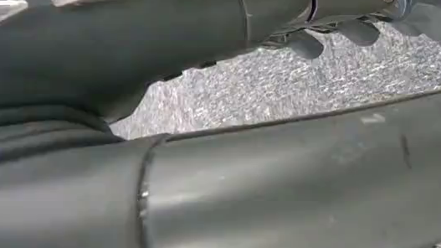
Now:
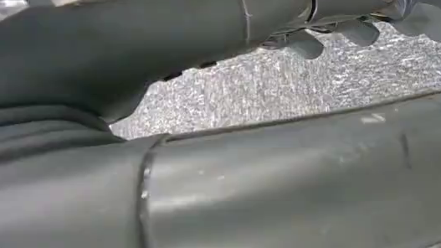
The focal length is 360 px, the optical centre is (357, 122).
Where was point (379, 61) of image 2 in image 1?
[364, 91]
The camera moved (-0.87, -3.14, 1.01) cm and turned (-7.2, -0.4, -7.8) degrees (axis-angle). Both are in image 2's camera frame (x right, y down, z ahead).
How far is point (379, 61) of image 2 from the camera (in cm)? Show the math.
Same point in image 1: (364, 91)
Lens distortion: small
Without the rotation = (364, 91) rotated by (7.2, 0.4, 7.8) degrees = (374, 46)
Parallax in y = 46 - 61 = -15 px
Pixels from centre = 46 - 122 = -76 px
Depth = (focal length * move down - pixels from centre * move ahead) / parallax = (360 * (-3.14) - (-76) * 1.01) / (-15) = (-1130.4 - (-76.76)) / (-15) = -1053.64 / (-15) = 70.2 cm
